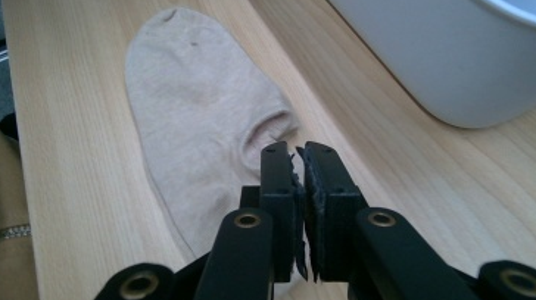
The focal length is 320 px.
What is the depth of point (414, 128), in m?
0.174
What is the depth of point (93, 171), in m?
0.183
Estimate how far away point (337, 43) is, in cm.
20.3
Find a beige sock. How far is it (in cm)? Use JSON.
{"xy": [211, 109], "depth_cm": 19.1}
